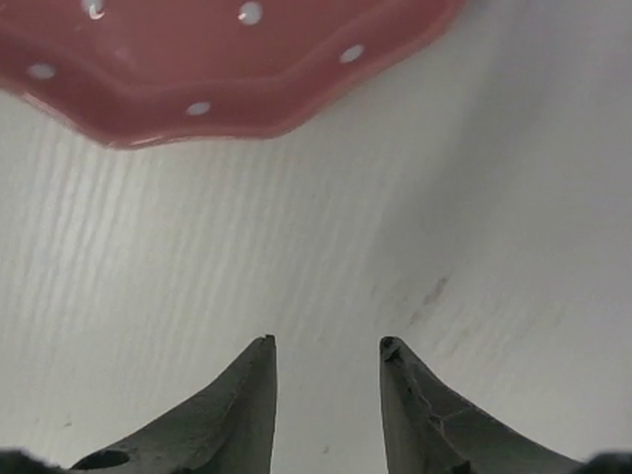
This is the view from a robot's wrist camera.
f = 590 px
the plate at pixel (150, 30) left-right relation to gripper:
left
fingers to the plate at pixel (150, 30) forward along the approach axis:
0.084 m
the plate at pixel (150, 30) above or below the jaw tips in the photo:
above
